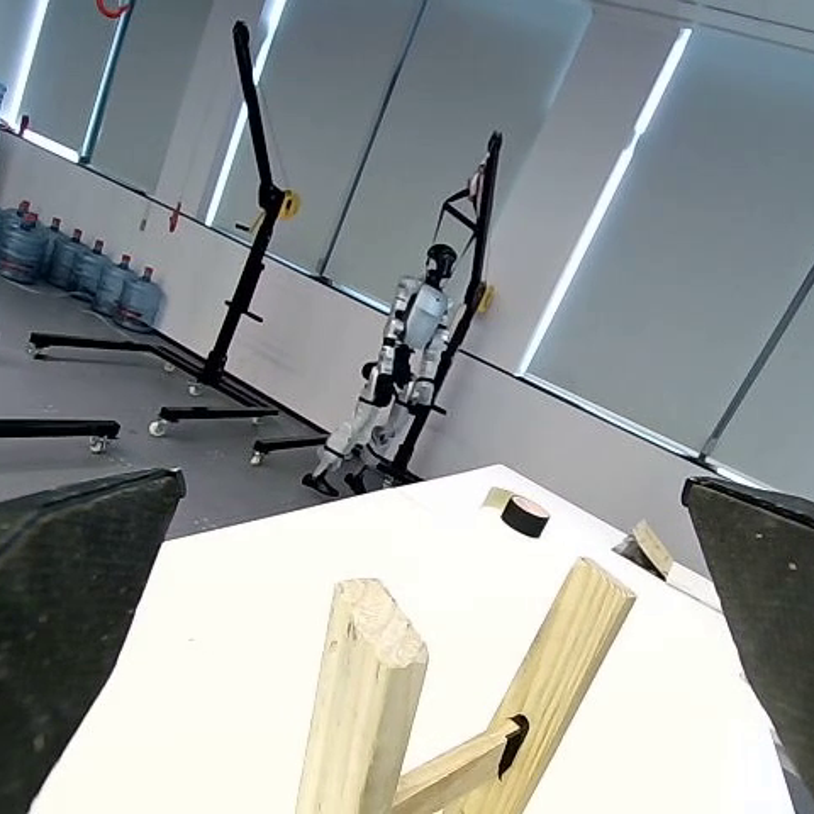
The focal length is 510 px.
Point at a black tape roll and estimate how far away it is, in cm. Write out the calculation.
Pixel: (523, 516)
Edges: (506, 507), (544, 526)
Size in pixels = sqrt((544 - 506)^2 + (526 - 507)^2) = 42 px
Actual size: about 8.4 cm
Distance = focal length * actual size / size in pixels = 510 * 8.4 / 42 = 102.0 cm
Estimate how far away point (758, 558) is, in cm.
7.5
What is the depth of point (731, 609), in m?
0.083
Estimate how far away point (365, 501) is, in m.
0.848
